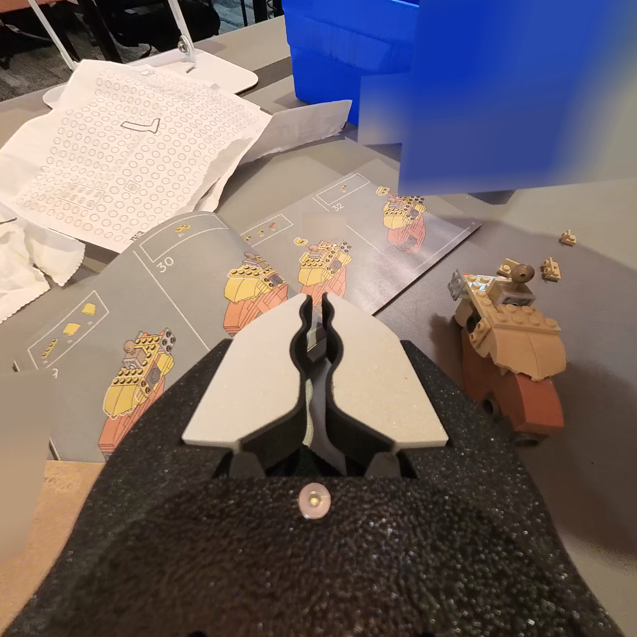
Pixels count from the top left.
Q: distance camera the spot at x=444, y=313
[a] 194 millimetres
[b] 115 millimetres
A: a
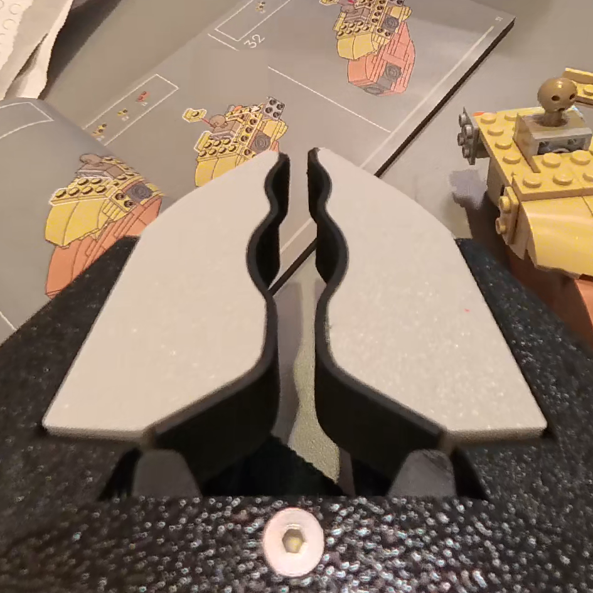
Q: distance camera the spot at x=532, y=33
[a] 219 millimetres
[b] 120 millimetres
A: a
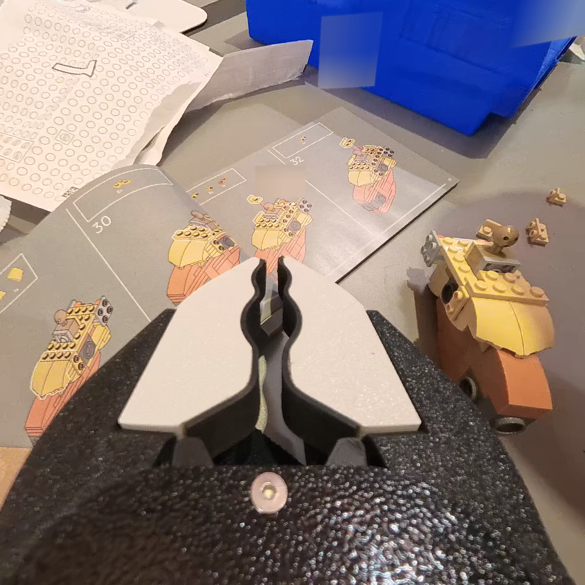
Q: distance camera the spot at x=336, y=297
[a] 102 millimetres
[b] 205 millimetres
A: a
